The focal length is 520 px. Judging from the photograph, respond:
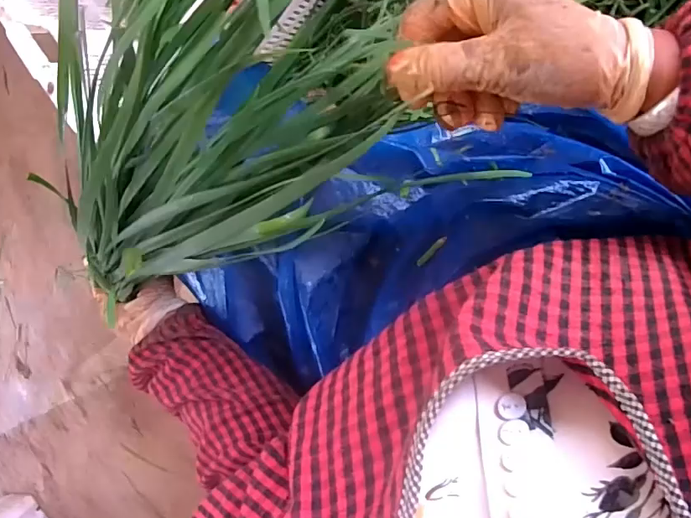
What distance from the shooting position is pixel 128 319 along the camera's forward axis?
1.493ft

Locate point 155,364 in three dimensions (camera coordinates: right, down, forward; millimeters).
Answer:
(-165, 90, 417)

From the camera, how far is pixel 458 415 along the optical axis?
21.6cm

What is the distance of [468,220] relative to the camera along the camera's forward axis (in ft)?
1.179

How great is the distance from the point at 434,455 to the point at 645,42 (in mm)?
207

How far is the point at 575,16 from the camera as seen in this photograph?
0.194 meters

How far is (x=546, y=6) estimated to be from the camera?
19.7cm

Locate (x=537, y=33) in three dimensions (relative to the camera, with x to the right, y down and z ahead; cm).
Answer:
(8.1, -9.9, 19.7)

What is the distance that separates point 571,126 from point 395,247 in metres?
0.185

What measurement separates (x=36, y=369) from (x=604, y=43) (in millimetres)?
1569

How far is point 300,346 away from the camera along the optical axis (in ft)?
1.339

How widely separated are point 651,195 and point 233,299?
13.16 inches

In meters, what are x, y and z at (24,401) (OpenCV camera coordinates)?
(-1.038, 0.449, 1.367)

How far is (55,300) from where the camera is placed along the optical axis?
1.168m

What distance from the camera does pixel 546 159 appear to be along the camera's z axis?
0.390 meters

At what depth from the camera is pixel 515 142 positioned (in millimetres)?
421
